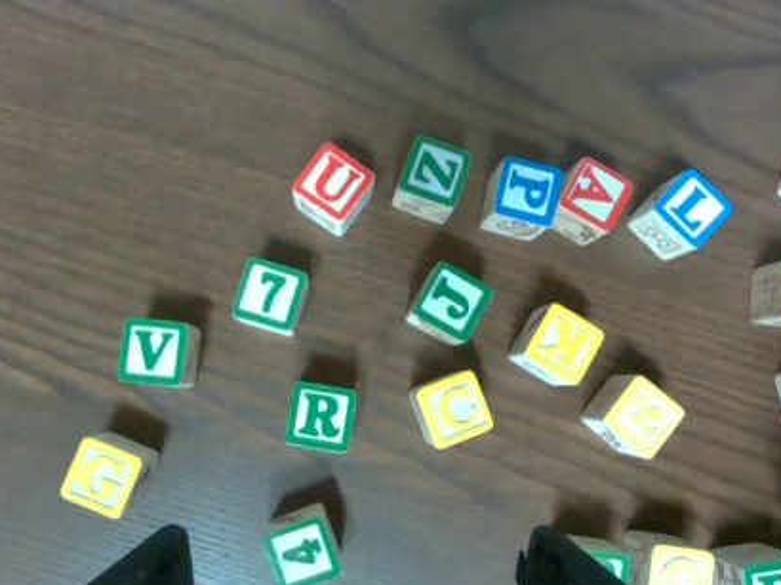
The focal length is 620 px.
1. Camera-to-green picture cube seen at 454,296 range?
11.7 inches
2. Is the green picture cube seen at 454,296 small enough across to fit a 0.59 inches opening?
no
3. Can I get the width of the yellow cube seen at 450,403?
1.2 inches
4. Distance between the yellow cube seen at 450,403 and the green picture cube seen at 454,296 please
2.0 inches
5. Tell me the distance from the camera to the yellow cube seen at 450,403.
11.5 inches
